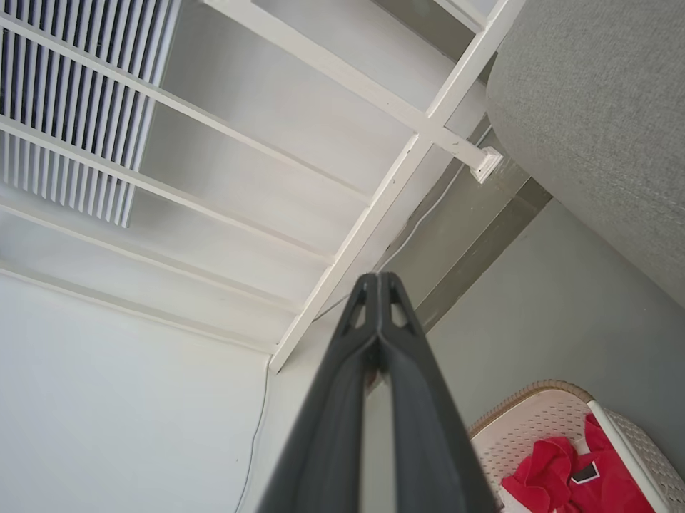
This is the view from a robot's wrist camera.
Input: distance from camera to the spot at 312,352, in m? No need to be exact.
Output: Its depth is about 1.15 m.
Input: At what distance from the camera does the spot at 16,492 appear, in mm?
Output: The spot at 16,492 sits about 852 mm away.
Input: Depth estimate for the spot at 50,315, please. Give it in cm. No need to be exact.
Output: The camera is 92 cm from the spot at 50,315.
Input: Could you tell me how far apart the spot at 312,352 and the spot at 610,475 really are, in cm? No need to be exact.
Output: About 89 cm.
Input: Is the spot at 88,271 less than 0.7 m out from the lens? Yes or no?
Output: no
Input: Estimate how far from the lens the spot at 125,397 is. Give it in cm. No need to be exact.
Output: 96 cm.
